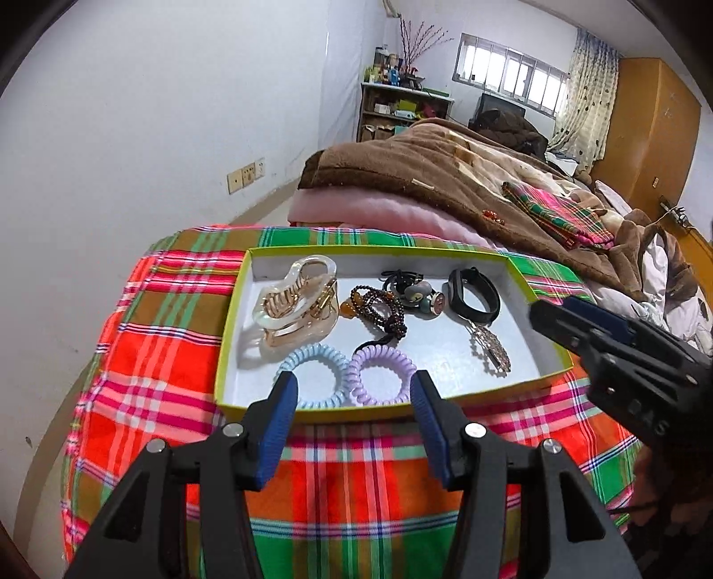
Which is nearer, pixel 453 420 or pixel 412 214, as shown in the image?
pixel 453 420

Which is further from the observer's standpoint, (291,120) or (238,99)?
(291,120)

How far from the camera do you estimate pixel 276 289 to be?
0.652ft

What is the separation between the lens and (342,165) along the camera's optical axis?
0.44m

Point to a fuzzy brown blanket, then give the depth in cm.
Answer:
(401, 178), 43.2 cm

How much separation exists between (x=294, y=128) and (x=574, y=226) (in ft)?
4.42

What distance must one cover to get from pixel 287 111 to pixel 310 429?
1424 millimetres

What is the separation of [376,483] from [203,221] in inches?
42.08

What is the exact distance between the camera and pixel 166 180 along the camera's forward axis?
0.67 meters

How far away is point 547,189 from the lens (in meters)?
0.78

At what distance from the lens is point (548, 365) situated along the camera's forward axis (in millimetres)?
205

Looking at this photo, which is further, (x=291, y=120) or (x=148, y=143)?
(x=291, y=120)

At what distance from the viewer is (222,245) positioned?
0.926ft

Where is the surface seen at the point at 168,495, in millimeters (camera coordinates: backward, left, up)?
(-48, 50, -51)

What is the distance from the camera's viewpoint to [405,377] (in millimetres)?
195

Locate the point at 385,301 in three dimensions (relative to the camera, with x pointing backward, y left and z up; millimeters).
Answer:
(-237, -29, 4)

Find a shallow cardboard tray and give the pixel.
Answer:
(553, 370)

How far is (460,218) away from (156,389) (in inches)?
18.93

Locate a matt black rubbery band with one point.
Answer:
[475, 296]

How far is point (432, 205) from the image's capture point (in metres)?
0.42
